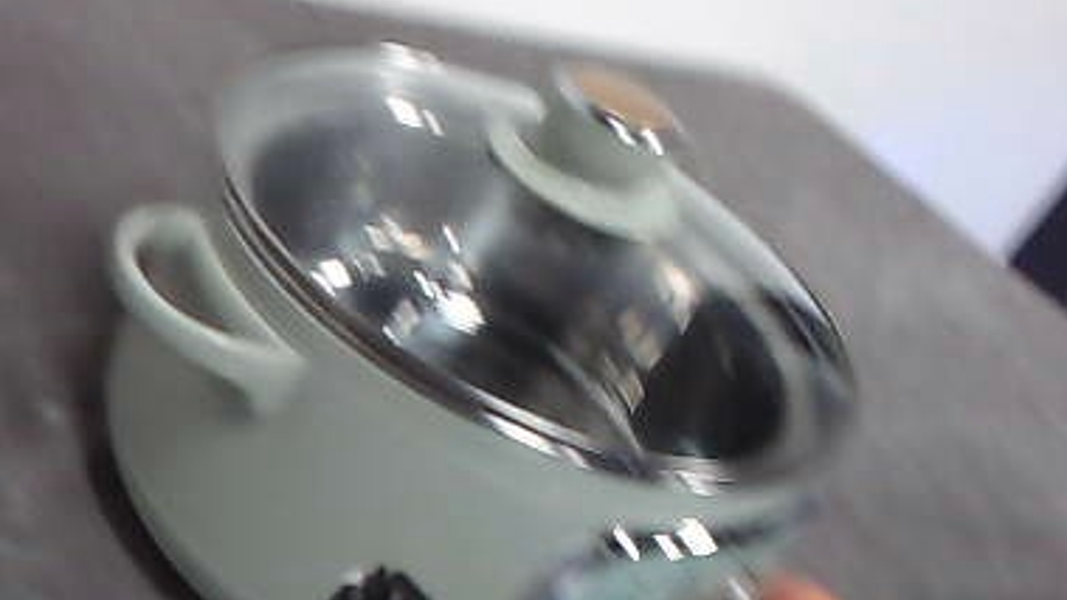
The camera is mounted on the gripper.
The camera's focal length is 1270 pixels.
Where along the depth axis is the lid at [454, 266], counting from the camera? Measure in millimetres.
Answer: 499
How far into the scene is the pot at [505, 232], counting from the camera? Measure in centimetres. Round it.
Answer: 44
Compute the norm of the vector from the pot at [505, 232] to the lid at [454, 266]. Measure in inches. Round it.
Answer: 2
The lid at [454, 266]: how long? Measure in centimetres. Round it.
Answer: 24
